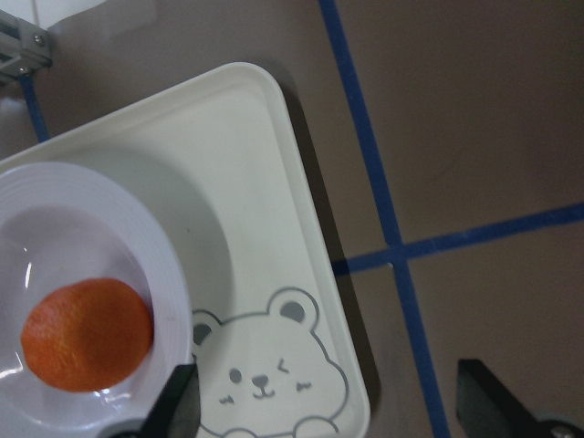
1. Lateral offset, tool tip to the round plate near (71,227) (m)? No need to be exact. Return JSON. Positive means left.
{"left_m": 0.17}
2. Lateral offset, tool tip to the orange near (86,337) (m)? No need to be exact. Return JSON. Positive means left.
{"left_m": 0.13}
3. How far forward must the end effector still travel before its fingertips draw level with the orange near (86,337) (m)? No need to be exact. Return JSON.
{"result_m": 0.08}
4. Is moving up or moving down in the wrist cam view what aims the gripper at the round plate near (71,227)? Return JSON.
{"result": "up"}
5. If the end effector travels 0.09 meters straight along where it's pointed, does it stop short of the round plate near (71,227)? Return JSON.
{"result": true}
